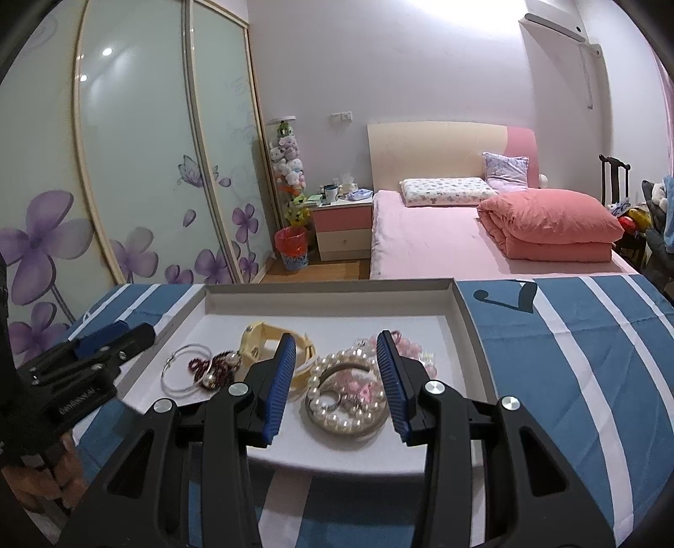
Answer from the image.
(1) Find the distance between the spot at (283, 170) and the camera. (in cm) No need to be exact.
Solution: 192 cm
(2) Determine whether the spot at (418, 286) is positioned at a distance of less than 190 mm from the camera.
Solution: no
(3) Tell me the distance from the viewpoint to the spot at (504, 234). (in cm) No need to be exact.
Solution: 101 cm
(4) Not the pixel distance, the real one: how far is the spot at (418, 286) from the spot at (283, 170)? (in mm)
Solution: 1903 mm
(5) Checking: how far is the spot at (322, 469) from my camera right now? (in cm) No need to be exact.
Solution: 12 cm
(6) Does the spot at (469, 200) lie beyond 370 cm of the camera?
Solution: no
